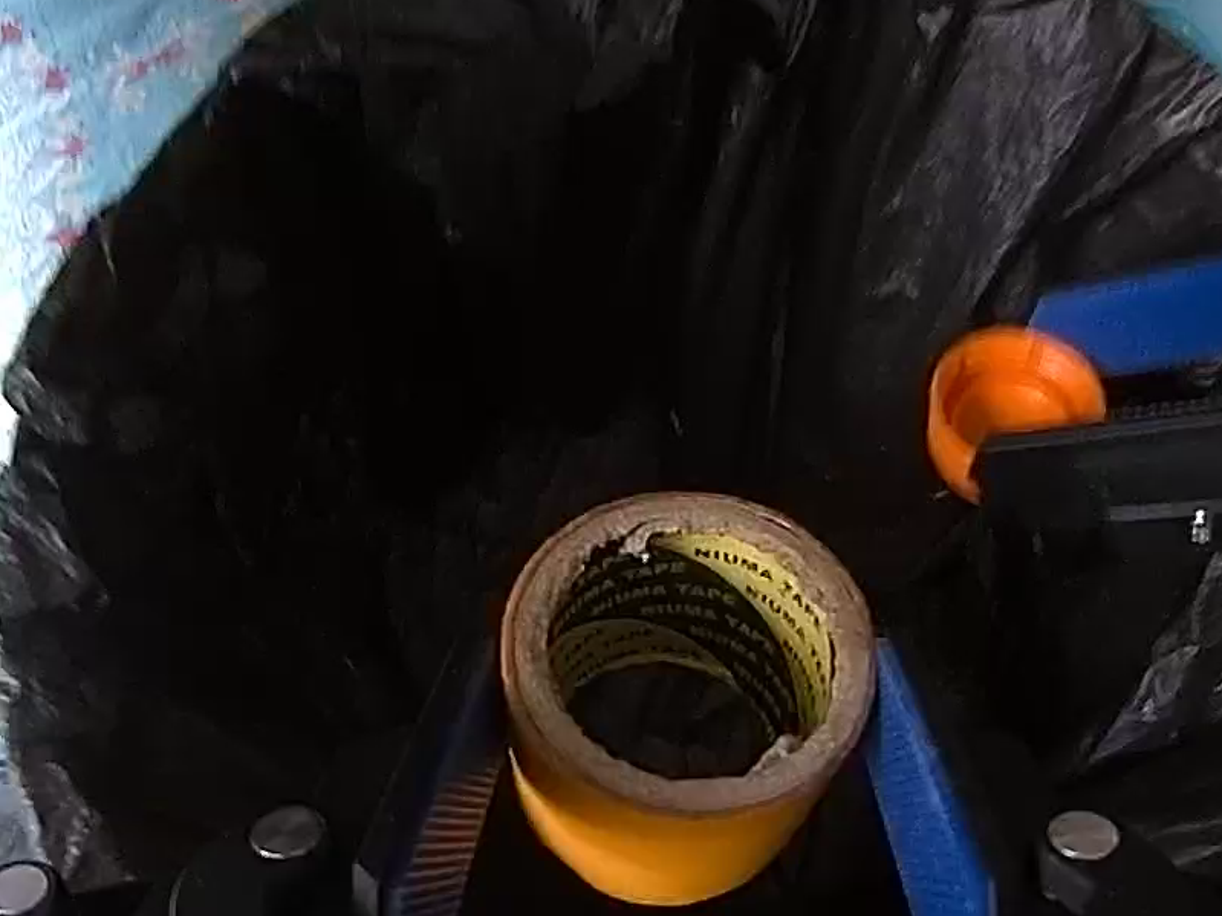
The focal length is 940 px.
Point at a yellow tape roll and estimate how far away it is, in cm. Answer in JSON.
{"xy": [721, 589], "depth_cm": 13.0}
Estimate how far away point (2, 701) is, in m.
0.09
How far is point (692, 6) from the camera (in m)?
0.14
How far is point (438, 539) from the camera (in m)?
0.17
